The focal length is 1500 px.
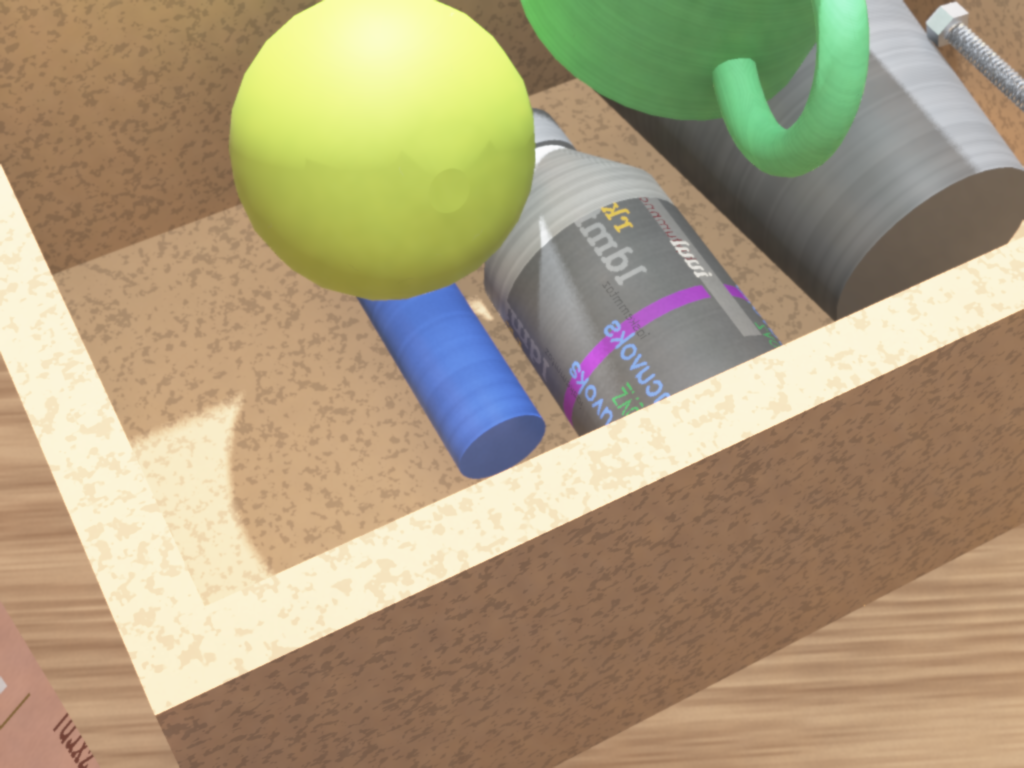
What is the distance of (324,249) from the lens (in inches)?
13.30

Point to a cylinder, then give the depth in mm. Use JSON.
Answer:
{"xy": [459, 380], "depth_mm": 371}

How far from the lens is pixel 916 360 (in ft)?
0.87

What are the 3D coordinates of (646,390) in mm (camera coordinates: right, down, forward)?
(31, 1, 342)

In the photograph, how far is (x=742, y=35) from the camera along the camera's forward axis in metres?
0.32

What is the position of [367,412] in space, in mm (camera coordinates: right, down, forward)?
(-38, 7, 394)

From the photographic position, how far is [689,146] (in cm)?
39.1

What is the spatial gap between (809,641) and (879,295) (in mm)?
88

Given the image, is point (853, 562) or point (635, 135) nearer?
point (853, 562)

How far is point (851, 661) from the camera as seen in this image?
36.1 centimetres

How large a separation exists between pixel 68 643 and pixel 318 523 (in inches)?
2.59

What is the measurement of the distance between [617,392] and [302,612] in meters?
0.13

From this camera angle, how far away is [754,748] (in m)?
0.35

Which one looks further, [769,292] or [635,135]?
[635,135]

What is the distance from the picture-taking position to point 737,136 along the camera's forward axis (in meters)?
0.32

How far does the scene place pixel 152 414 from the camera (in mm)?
392

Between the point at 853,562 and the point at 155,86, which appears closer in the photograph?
the point at 853,562

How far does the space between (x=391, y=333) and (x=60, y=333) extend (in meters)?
0.13
